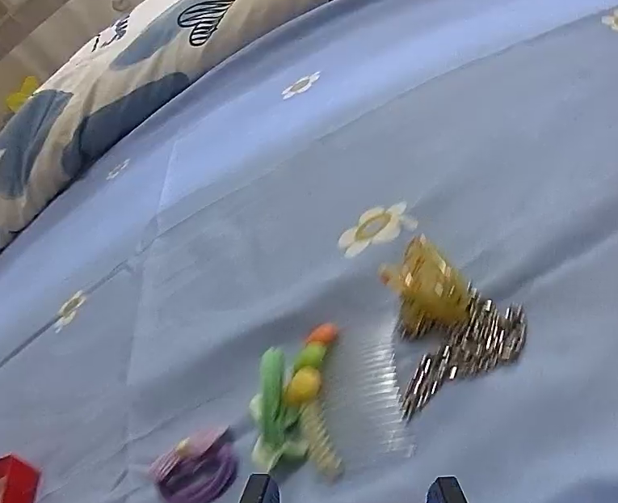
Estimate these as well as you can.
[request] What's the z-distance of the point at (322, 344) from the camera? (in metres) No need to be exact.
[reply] 0.24 metres
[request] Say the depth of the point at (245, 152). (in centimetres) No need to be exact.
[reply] 48 centimetres
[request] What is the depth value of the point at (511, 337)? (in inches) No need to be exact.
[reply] 8 inches
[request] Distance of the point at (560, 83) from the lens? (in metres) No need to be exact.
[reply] 0.32 metres
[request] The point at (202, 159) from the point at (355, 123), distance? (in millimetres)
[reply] 197 millimetres
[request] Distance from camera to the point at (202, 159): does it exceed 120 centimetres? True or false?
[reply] false
